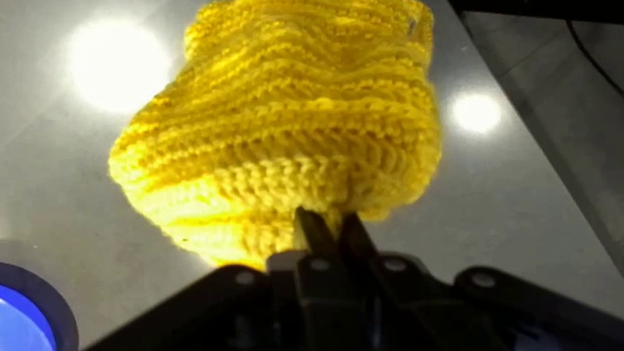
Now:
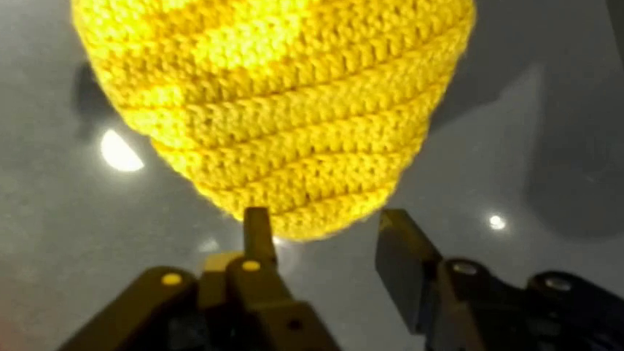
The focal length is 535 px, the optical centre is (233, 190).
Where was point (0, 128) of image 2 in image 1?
hidden
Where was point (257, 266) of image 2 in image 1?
on the gripper
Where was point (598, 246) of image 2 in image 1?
out of view
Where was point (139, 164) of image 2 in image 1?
hidden
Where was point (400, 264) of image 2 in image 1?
on the gripper
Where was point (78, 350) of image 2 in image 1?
on the gripper
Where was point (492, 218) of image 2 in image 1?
out of view
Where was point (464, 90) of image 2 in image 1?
hidden
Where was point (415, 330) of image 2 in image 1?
on the gripper
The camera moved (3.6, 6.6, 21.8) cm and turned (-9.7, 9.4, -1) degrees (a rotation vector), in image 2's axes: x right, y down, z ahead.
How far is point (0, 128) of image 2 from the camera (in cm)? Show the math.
In image 1: hidden, so can't triangulate
Estimated depth ≈ 25.6 cm
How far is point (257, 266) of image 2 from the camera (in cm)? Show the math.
In image 1: it moves with the camera, so can't triangulate
Estimated depth ≈ 12.6 cm
